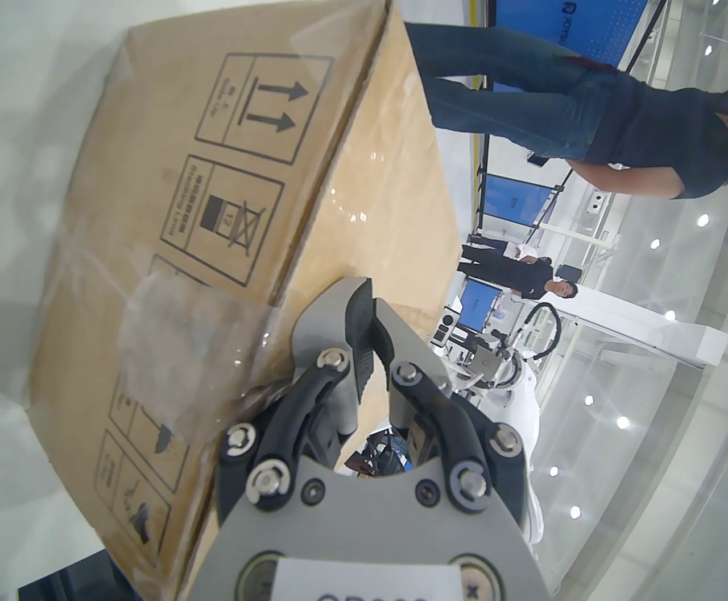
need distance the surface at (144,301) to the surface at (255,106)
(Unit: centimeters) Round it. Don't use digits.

eight centimetres

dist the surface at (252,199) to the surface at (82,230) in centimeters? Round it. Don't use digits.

eleven centimetres

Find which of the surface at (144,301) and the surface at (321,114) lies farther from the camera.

the surface at (144,301)

